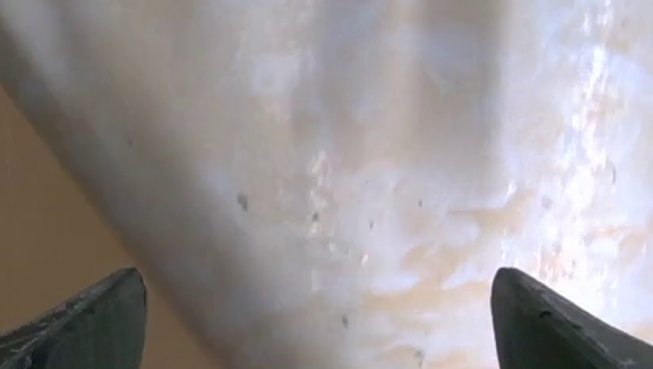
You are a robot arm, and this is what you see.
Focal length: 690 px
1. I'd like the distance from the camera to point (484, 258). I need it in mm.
approximately 231 mm
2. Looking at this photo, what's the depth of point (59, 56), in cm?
approximately 23.1 cm
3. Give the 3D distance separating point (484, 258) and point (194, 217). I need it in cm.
approximately 10.2 cm
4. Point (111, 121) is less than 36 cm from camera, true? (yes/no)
yes
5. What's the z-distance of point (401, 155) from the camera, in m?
approximately 0.224 m
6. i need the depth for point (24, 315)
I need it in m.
approximately 0.194 m
